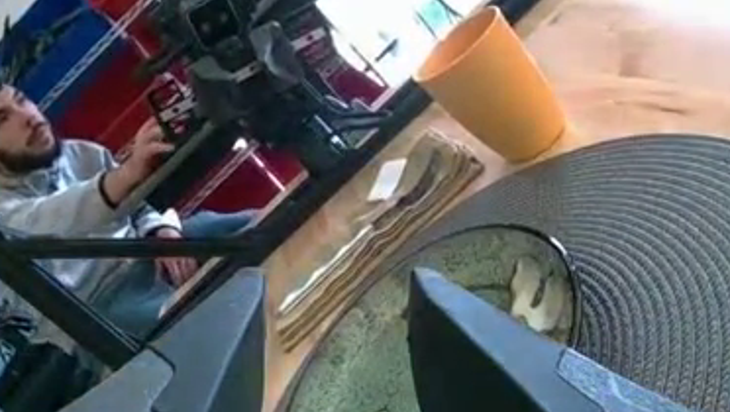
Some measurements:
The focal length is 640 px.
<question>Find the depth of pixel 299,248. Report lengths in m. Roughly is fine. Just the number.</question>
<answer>0.73</answer>
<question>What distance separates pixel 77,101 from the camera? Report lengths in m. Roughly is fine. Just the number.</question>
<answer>2.36</answer>
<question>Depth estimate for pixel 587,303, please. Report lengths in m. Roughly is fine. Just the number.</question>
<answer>0.35</answer>
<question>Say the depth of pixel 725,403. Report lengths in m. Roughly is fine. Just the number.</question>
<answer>0.26</answer>
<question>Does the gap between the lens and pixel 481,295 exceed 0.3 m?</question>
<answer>yes</answer>
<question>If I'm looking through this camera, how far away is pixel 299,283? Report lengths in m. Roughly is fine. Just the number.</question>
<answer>0.65</answer>
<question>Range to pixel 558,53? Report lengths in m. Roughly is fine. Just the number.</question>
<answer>0.61</answer>
